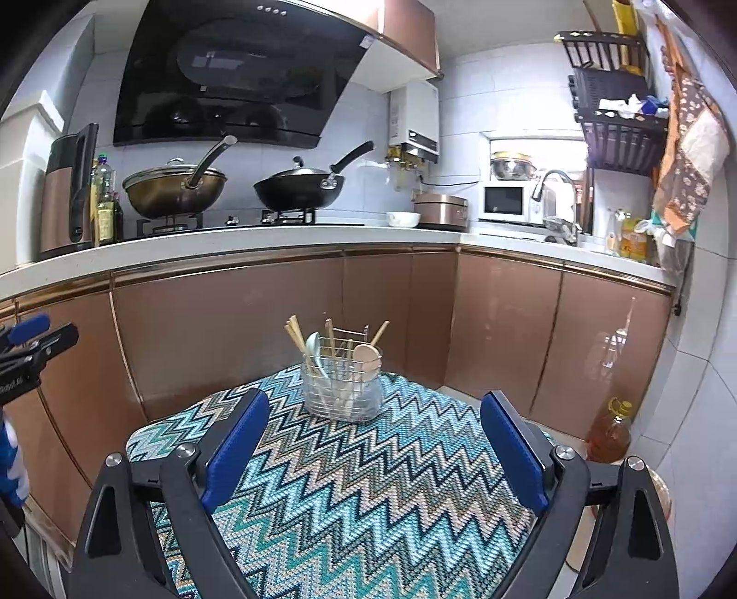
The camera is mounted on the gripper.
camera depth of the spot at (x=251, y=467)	36.1 centimetres
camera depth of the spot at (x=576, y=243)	108.0 centimetres
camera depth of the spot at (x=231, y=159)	92.1 centimetres
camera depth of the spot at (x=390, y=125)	139.8 centimetres
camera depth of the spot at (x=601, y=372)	77.8 centimetres
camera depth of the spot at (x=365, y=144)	69.0 centimetres
